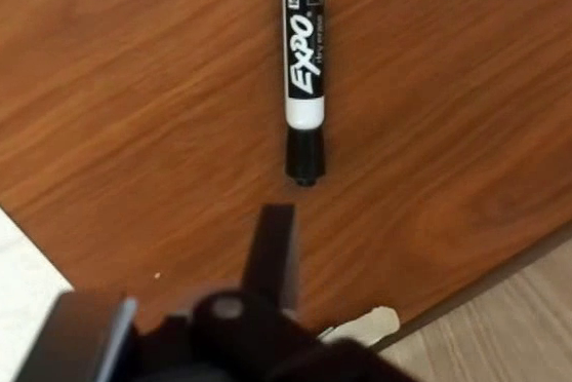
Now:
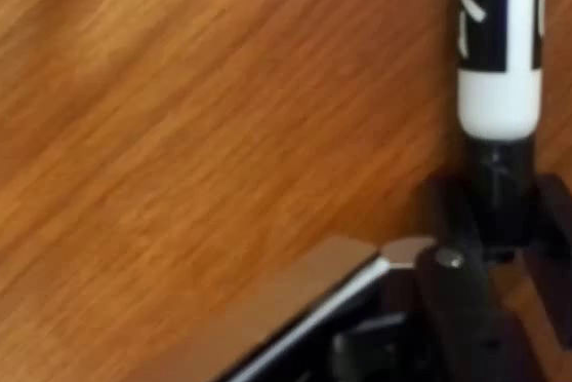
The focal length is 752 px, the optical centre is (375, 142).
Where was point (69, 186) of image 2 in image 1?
[163, 122]
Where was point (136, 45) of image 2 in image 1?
[209, 63]
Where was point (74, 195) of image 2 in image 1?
[164, 127]
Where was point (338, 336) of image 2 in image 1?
on the gripper
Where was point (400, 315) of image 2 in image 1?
on the gripper
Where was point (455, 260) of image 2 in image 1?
on the gripper
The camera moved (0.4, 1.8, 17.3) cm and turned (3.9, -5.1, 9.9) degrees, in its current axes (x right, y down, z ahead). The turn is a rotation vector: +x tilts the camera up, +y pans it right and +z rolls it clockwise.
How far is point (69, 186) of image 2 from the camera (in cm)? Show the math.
Match in image 1: (163, 122)
Lens distortion: small
With the camera's turn undone = (163, 122) rotated by (-3.9, 5.1, -9.9) degrees = (237, 203)
Disparity in x = 237 - 69 = 168 px
Pixels from centre = 237 - 375 = -138 px
Depth = (focal length · move right - pixels from centre · move ahead) / disparity = (752 · 0.4 - (-138) · 17.3) / 168 = (300.8 - (-2387.4)) / 168 = 2688.2 / 168 = 16.0 cm
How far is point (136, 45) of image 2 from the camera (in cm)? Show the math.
Match in image 1: (209, 63)
Lens distortion: small
With the camera's turn undone = (209, 63) rotated by (-3.9, 5.1, -9.9) degrees = (272, 138)
Disparity in x = 272 - 136 = 136 px
Pixels from centre = 272 - 375 = -103 px
Depth = (focal length · move right - pixels from centre · move ahead) / disparity = (752 · 0.4 - (-103) · 17.3) / 136 = (300.8 - (-1781.9)) / 136 = 2082.7 / 136 = 15.3 cm
